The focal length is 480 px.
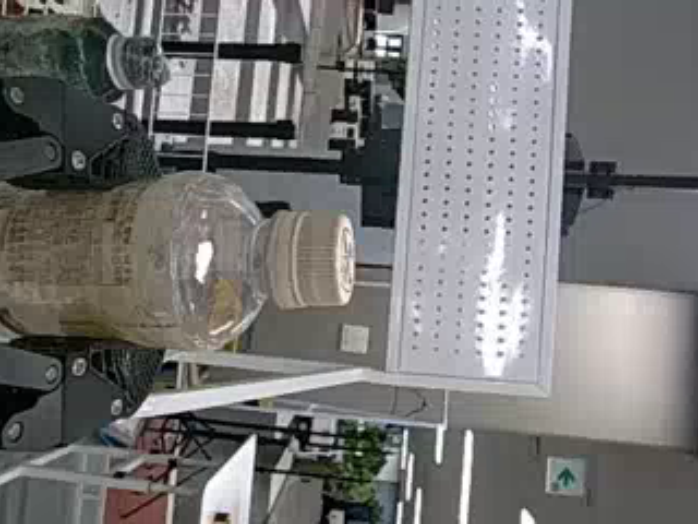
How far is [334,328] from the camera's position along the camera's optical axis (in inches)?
87.98

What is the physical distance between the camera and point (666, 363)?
2147mm

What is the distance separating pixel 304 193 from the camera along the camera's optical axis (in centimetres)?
238.6

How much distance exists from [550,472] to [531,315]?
9.523 feet

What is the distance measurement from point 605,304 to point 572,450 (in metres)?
1.332

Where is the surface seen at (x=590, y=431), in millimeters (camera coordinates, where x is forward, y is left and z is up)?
(2139, -1066, -750)

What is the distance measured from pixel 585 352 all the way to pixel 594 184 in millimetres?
999

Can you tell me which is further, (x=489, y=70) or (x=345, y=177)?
(x=345, y=177)

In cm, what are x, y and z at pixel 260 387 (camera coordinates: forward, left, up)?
(43.3, 8.2, -11.5)

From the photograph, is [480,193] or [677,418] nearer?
[480,193]

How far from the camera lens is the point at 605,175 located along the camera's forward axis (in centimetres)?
145.6

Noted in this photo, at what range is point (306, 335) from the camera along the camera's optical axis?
2245mm

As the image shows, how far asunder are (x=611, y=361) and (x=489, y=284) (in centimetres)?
192.3

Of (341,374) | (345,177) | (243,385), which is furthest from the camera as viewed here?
(345,177)

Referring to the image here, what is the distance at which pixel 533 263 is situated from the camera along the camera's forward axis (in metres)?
0.570

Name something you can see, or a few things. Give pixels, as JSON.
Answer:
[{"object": "clear plastic bottle", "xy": [201, 252]}, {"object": "ribbed cream cap", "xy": [310, 258]}, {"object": "pale printed label", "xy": [66, 252]}]

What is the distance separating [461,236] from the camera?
57.3 cm

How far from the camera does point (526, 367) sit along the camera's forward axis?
566 mm
